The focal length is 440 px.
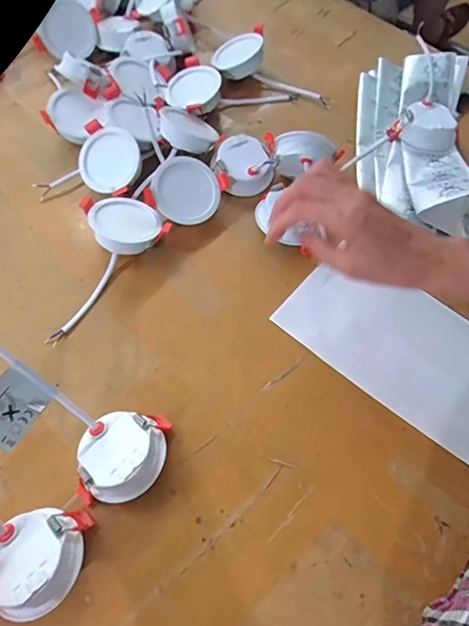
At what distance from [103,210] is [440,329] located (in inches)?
14.09

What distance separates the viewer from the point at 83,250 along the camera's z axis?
471 millimetres

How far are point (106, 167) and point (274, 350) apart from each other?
27.7cm

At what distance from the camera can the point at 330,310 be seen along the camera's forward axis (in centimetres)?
42.8

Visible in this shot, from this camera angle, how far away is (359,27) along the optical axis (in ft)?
2.077

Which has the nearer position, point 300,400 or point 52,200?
point 300,400

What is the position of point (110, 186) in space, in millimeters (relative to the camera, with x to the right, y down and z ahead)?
(-137, -140, 482)

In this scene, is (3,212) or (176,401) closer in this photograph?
(176,401)

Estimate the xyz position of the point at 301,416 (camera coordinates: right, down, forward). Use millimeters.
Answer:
(60, 92, 388)

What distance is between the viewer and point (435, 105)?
538 mm

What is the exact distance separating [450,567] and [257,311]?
264mm

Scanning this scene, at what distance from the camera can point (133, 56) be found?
57.6 cm

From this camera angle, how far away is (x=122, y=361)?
41.3cm

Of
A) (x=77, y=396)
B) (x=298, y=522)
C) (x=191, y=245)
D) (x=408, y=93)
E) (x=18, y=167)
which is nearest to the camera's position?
(x=298, y=522)

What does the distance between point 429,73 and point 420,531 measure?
0.542m

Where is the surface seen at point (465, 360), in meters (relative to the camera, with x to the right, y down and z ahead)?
(0.222, 0.045, 0.418)

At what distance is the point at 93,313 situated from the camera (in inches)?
17.11

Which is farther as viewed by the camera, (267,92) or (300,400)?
(267,92)

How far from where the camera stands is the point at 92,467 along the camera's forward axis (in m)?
0.342

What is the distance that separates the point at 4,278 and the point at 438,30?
2.067m

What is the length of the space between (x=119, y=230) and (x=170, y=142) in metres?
0.138

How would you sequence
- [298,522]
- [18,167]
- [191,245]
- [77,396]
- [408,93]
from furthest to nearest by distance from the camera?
[408,93]
[18,167]
[191,245]
[77,396]
[298,522]

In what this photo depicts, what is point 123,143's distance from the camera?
48.5 cm
